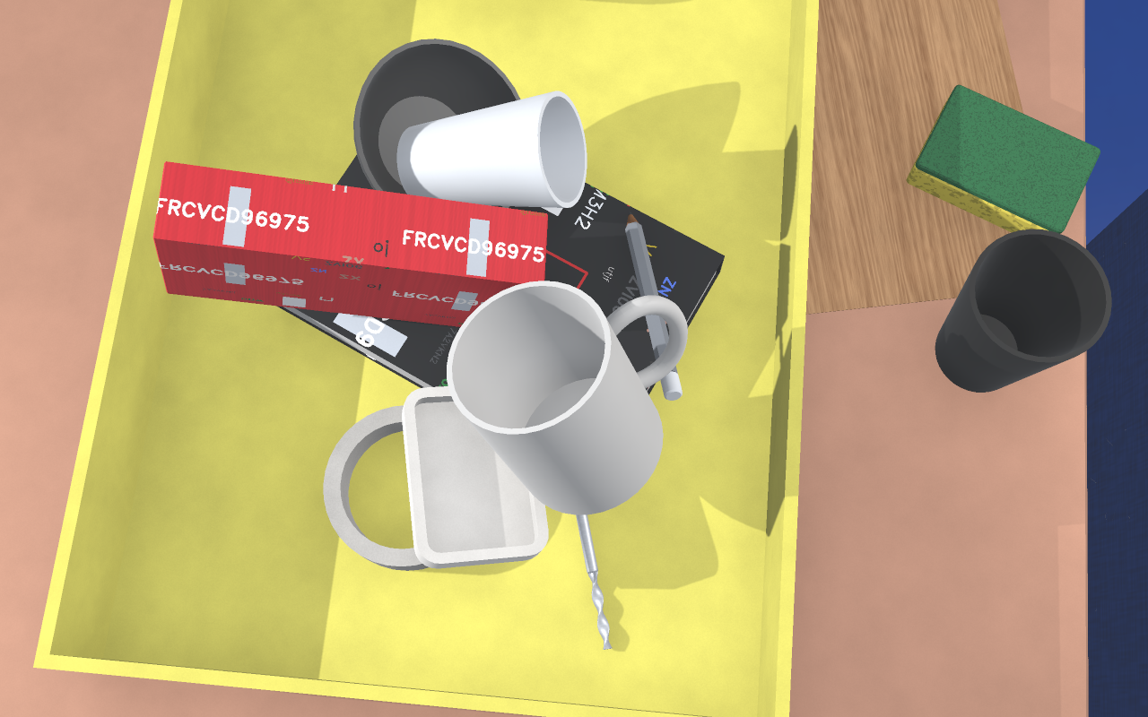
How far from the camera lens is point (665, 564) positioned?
2.359 feet

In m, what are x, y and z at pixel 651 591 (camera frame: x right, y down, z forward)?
(0.046, 0.138, 0.715)

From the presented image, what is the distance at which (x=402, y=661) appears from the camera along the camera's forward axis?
70.6 centimetres

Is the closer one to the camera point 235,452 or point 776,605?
point 776,605

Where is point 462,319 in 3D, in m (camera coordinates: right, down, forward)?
(-0.066, -0.023, 0.707)

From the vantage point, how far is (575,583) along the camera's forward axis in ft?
2.352

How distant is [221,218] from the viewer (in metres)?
0.614

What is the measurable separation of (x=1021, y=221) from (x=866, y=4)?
18.8 cm

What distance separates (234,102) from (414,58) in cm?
15.9

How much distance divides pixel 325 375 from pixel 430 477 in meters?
0.118

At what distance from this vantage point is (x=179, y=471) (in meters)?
0.740

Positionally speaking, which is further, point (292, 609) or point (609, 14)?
point (609, 14)

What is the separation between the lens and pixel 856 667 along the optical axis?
704 millimetres

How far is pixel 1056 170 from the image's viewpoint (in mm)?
753

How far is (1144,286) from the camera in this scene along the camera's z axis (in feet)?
4.313

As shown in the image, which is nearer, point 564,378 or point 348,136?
point 564,378

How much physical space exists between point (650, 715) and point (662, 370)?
0.597 ft

